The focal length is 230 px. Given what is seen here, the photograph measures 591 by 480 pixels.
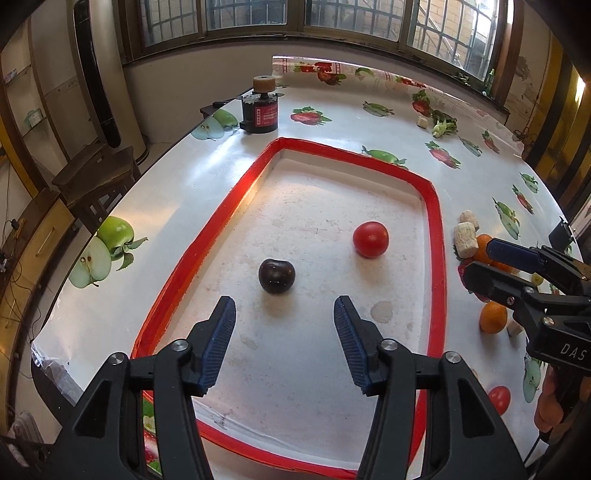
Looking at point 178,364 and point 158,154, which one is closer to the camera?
point 178,364

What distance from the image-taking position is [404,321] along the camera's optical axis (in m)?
0.16

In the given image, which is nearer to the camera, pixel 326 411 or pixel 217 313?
pixel 217 313

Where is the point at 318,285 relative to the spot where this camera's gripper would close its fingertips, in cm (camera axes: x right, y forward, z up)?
(2.9, 5.2, -0.1)

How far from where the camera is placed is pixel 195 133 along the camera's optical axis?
0.972 feet

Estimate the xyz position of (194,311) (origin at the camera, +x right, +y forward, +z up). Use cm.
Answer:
(-7.2, 16.7, -5.6)

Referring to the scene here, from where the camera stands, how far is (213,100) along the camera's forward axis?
1309 millimetres

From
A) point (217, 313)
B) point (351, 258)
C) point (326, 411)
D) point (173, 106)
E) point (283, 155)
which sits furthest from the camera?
point (173, 106)

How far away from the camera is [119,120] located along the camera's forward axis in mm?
1210

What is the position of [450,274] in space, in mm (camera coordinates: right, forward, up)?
(177, 192, -34)

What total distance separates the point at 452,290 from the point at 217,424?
0.24 meters

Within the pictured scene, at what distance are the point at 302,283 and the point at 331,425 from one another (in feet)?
0.39

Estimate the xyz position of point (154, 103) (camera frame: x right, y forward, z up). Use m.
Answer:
(-1.037, 1.357, 1.116)

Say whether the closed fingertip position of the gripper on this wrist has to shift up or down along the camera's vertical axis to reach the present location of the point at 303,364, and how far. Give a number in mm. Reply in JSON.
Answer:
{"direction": "down", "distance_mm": 53}

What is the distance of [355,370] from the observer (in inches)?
3.07

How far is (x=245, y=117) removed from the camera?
0.32 m

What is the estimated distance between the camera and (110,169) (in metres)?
0.78

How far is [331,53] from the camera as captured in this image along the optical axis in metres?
0.92

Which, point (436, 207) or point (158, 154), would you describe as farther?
point (158, 154)

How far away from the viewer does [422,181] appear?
0.763 ft

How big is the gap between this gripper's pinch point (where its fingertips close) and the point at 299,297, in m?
0.05

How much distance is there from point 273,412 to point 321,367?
49 mm

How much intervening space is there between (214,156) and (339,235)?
7.97 inches

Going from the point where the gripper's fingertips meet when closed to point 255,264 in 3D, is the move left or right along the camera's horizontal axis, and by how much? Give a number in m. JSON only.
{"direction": "left", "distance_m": 0.024}

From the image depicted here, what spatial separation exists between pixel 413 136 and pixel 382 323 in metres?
0.39

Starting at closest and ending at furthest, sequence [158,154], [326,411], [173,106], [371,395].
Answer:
[371,395] → [326,411] → [173,106] → [158,154]

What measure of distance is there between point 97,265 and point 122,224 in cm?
5.4
